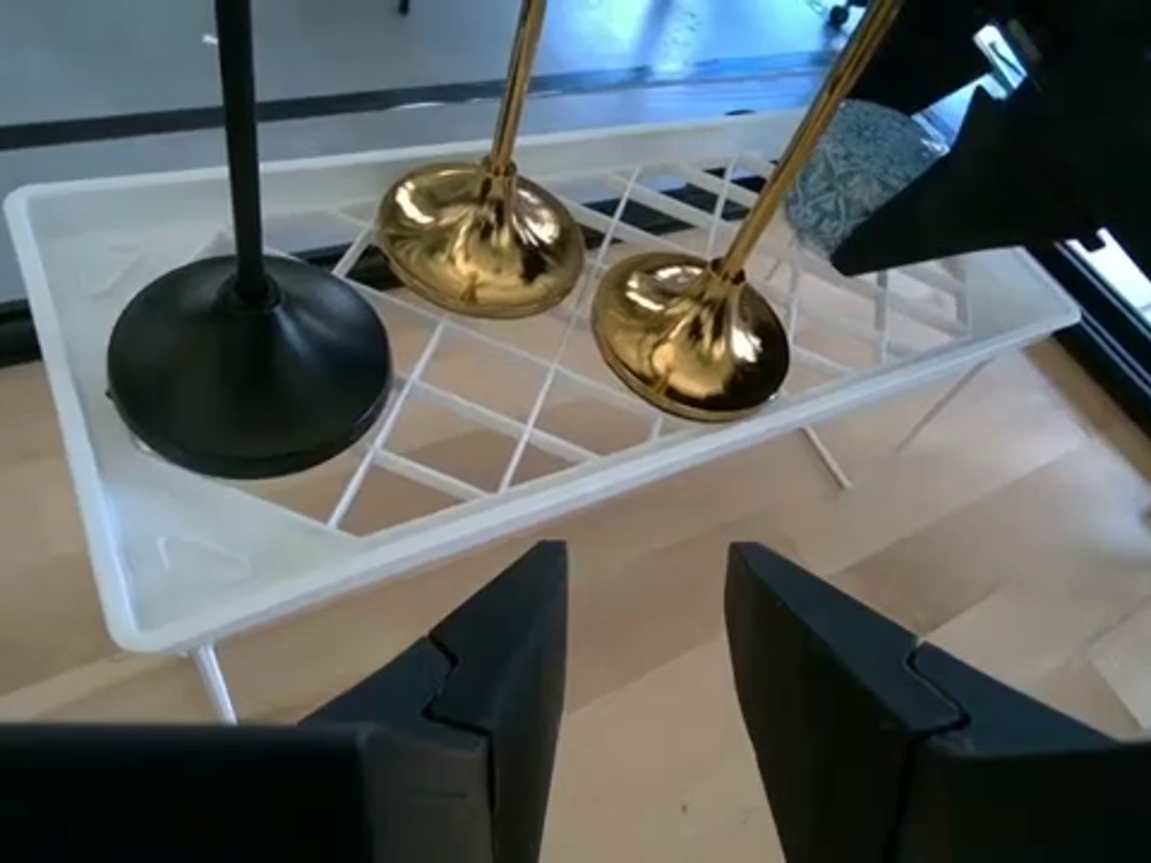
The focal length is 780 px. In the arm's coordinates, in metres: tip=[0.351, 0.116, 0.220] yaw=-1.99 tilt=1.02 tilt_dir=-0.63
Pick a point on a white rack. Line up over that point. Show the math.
White rack: at (217, 552)
Where the gripper would land: (412, 838)
Offset right in the picture ≈ -0.069 m
Offset up in the picture ≈ 0.033 m
Picture right, in the arm's axes = (cos(yaw), sin(yaw)) = (cos(-1.99), sin(-1.99)) = (-0.407, -0.913)
Picture up, in the arm's axes = (-sin(yaw), cos(yaw)) = (0.913, -0.407)
Move = offset right × picture right + offset up × picture up = -0.069 × (-0.407, -0.913) + 0.033 × (0.913, -0.407) = (0.058, 0.050) m
Target = tip + move = (0.351, 0.116) + (0.058, 0.050) = (0.409, 0.166) m
Distance to move = √(0.058² + 0.050²) = 0.077 m
Lined up already (within 0.02 m)? 0.077 ≥ 0.02, so no
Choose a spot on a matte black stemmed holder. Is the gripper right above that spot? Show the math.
Matte black stemmed holder: at (248, 346)
Where the gripper would land: (412, 838)
Offset right in the picture ≈ -0.072 m
Offset up in the picture ≈ 0.076 m
Picture right, in the arm's axes = (cos(yaw), sin(yaw)) = (cos(-1.99), sin(-1.99)) = (-0.407, -0.913)
Picture up, in the arm's axes = (-sin(yaw), cos(yaw)) = (0.913, -0.407)
Move = offset right × picture right + offset up × picture up = -0.072 × (-0.407, -0.913) + 0.076 × (0.913, -0.407) = (0.099, 0.035) m
Target = tip + move = (0.351, 0.116) + (0.099, 0.035) = (0.450, 0.151) m
Distance to move = √(0.099² + 0.035²) = 0.105 m
Lined up (within 0.02 m)? 0.105 ≥ 0.02, so no
